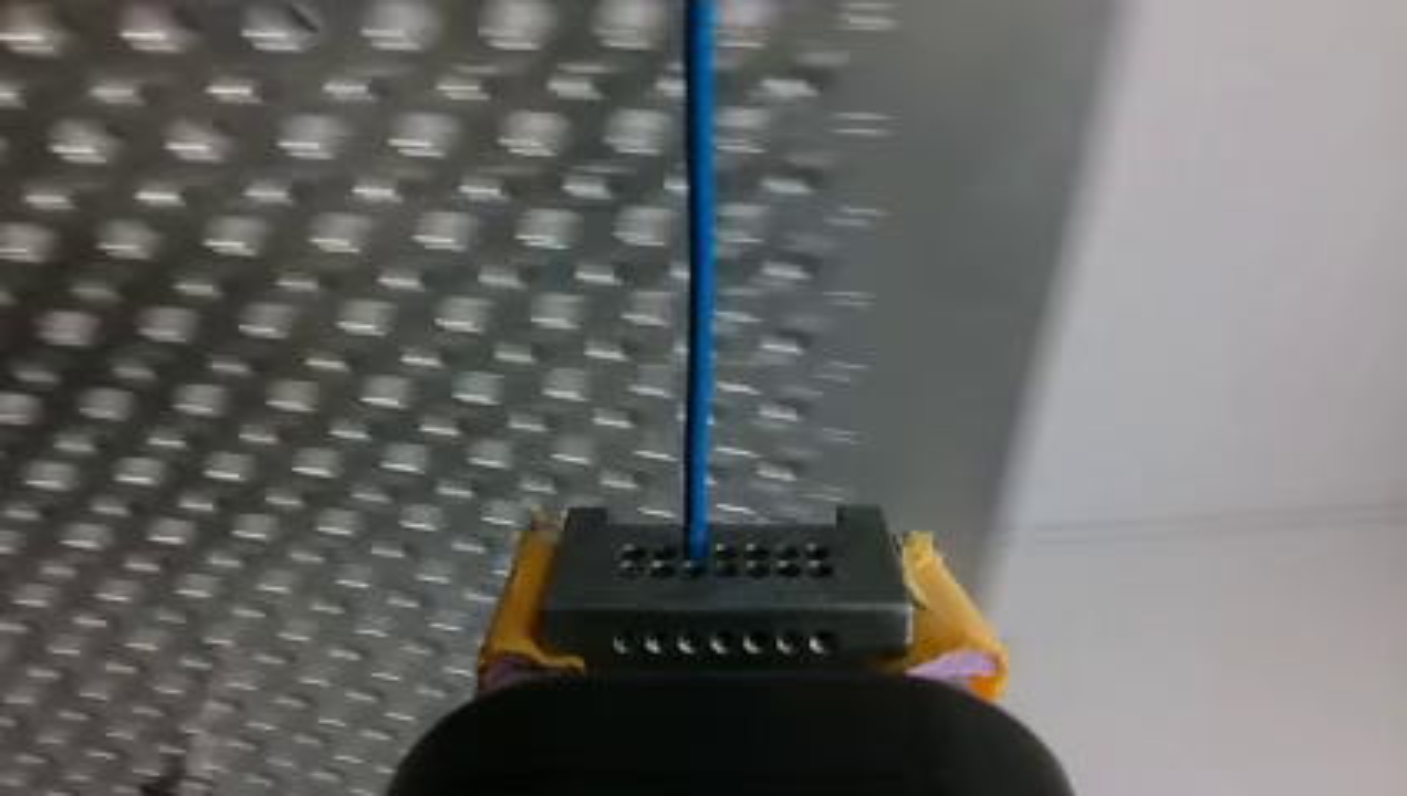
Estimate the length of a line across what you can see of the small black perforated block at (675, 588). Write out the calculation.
True span: about 4.0 cm
Endpoints: (549, 588), (904, 588)
Apparent span = 904 - 549 = 355 px
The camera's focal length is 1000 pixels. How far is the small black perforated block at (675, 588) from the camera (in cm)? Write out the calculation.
Depth = focal length * true span / apparent span = 1000 * 4.0 / 355 = 11.3 cm
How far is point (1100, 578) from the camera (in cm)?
29.4
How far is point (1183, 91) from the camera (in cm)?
19.8
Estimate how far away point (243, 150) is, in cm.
18.5
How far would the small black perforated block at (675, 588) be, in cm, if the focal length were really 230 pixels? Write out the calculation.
Depth = focal length * true span / apparent span = 230 * 4.0 / 355 = 2.6 cm
